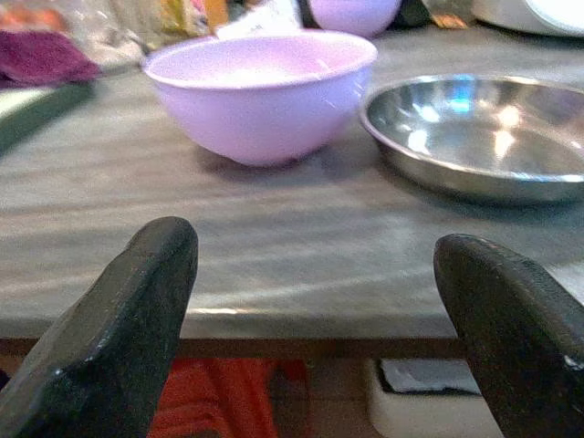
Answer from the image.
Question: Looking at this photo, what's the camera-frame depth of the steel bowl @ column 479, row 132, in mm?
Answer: 249 mm

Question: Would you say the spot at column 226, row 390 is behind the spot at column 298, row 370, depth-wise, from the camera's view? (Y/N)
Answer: N

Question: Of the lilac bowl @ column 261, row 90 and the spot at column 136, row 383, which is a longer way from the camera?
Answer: the lilac bowl @ column 261, row 90

